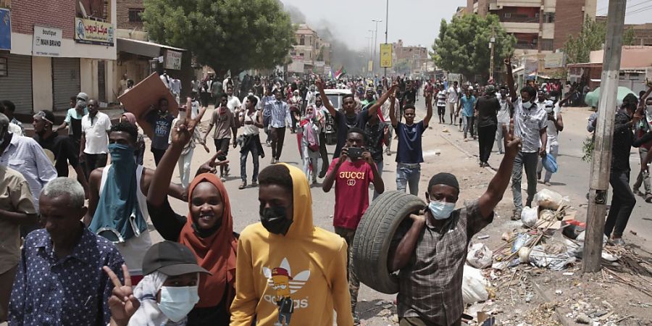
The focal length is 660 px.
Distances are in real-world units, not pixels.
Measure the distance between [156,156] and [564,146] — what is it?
1359 cm

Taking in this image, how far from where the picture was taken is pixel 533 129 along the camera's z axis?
936 centimetres

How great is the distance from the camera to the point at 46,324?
114 inches

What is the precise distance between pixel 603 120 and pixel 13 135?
17.5 ft

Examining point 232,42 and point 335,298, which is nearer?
point 335,298

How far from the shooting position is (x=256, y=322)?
3045 millimetres

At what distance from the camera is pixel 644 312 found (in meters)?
5.44

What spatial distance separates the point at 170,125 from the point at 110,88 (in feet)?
82.9

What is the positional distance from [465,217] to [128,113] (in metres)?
4.90

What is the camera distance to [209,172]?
3.88 metres

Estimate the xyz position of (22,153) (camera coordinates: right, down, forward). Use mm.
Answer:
(-2567, -77, 5598)

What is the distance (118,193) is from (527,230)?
17.8 ft

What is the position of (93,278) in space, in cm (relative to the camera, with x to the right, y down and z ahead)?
(-103, 51, 294)

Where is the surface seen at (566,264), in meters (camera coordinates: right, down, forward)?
(2.42, 1.02, 6.65)

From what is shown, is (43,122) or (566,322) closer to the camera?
(566,322)

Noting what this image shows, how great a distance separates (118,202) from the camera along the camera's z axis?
4.03 metres

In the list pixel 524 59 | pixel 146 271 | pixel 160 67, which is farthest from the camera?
pixel 524 59

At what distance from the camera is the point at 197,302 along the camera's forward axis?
2893 mm

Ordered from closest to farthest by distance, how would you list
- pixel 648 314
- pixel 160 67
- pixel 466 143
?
1. pixel 648 314
2. pixel 466 143
3. pixel 160 67

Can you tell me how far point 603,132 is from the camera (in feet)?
20.2

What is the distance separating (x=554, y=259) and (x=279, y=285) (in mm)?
4580

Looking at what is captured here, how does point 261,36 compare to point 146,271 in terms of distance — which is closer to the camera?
point 146,271

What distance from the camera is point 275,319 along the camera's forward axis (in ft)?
9.73
